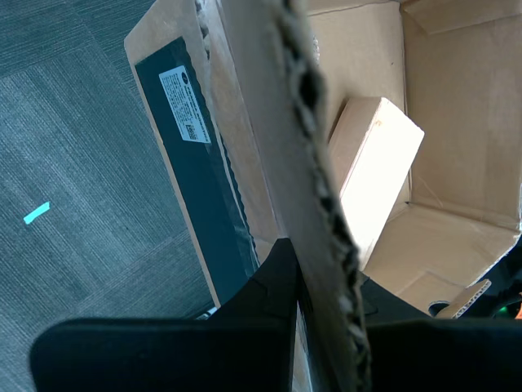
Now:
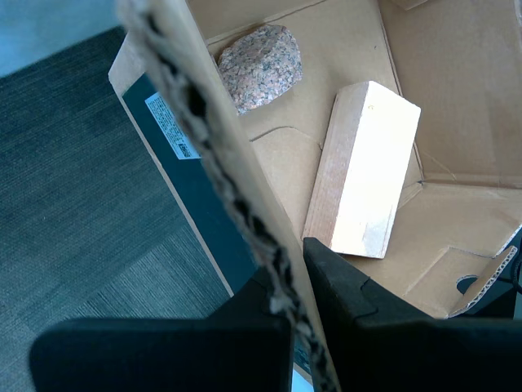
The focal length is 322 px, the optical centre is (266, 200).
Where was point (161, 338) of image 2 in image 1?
on the gripper
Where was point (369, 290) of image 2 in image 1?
on the gripper
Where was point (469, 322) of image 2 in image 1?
on the gripper
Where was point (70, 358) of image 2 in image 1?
on the gripper
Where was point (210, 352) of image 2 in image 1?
on the gripper
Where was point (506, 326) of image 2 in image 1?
on the gripper
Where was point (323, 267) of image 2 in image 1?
on the gripper
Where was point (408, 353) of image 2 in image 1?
on the gripper
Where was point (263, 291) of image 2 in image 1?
on the gripper
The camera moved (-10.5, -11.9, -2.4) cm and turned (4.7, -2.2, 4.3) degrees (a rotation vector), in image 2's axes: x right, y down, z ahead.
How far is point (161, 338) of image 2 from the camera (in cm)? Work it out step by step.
Same point in image 1: it moves with the camera, so can't triangulate
Depth by eye: about 3.4 cm
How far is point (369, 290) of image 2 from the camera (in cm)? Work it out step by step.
Same point in image 1: it moves with the camera, so can't triangulate
Depth by eye: about 6.8 cm
